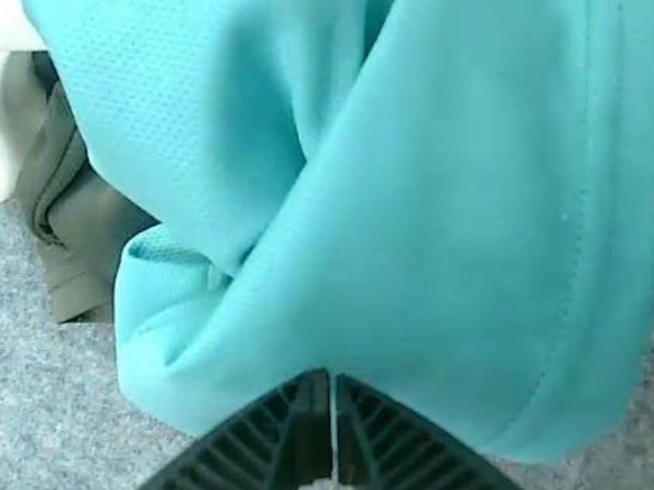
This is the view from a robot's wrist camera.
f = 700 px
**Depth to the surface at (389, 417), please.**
I'd estimate 11.2cm.

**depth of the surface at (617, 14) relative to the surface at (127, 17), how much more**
It's 2.1cm farther away.

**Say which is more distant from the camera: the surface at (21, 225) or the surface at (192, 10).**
the surface at (21, 225)

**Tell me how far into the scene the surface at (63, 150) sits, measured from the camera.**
It's roughly 19.4cm from the lens.

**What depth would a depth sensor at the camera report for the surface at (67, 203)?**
It's about 19.8cm away.

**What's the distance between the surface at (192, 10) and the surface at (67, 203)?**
It's about 9.3cm.

